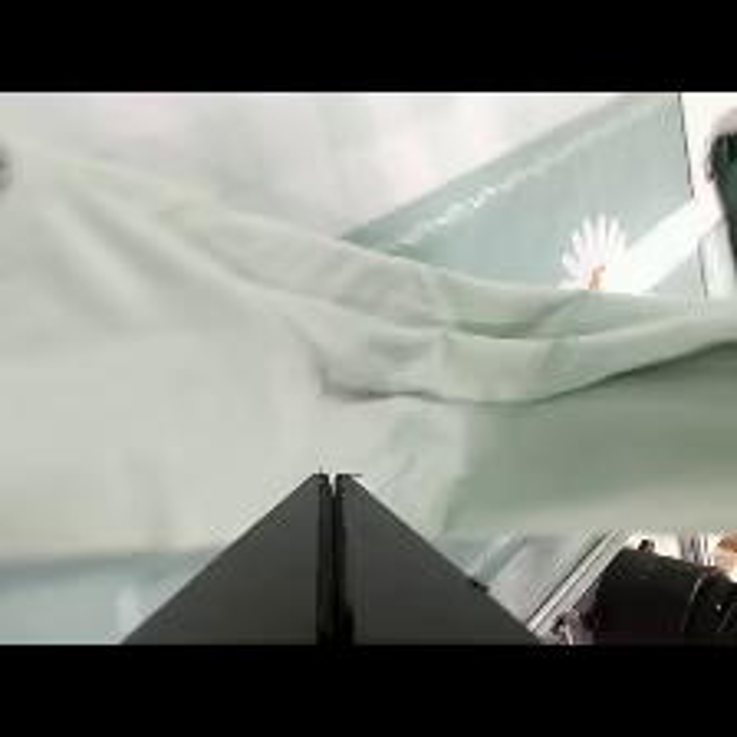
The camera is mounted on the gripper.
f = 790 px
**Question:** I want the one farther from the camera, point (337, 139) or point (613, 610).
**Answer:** Point (613, 610).

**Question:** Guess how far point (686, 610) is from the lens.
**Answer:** 21.8 inches.

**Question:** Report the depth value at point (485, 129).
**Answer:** 19.2 inches.

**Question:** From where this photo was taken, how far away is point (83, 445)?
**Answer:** 13.1 inches.

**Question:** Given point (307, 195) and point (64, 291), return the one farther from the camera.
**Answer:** Point (307, 195).

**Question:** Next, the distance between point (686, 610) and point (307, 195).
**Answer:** 15.6 inches.

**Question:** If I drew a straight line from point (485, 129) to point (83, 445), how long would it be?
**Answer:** 12.2 inches.

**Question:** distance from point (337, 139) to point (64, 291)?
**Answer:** 6.5 inches.

